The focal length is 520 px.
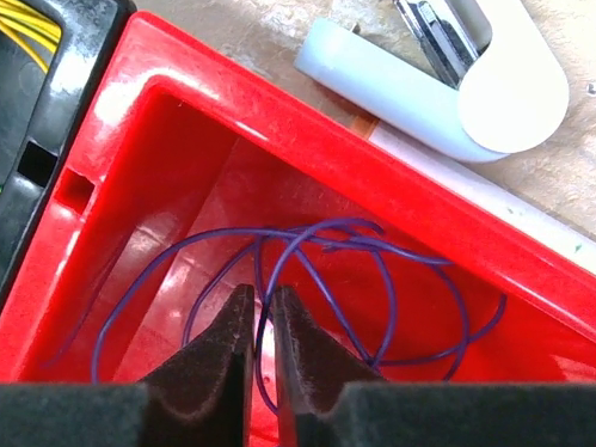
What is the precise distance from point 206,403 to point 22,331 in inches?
2.20

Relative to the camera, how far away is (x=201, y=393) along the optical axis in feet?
0.24

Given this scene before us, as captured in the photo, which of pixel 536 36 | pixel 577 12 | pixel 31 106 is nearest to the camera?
pixel 536 36

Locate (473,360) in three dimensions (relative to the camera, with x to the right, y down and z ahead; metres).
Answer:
(0.056, 0.044, 0.167)

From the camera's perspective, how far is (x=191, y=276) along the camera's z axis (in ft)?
0.58

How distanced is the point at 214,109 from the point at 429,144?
7.2 centimetres

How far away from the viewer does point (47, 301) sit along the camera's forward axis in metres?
0.10

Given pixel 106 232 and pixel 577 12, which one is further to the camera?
pixel 577 12

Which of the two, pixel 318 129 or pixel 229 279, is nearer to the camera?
pixel 318 129

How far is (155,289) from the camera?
0.17 m

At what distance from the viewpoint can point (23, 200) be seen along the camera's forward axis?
0.324ft

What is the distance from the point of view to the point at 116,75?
9.1 centimetres

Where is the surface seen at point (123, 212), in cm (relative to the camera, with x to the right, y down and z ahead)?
(-3.7, -0.2, 10.9)

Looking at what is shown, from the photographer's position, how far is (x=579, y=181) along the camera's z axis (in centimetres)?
15.9

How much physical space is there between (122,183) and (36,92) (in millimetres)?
100

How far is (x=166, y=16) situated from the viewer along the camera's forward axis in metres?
0.17

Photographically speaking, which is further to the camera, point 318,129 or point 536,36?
point 536,36

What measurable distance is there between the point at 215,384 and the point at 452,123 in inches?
3.63

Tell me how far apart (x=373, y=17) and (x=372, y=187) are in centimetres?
9.0

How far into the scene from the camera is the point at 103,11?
9.0cm

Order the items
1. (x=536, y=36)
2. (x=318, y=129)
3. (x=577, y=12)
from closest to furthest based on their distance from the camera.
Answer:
(x=318, y=129)
(x=536, y=36)
(x=577, y=12)

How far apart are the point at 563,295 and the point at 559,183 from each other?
0.08m

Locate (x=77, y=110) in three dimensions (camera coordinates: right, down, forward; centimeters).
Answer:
(-4.1, -2.1, 9.4)
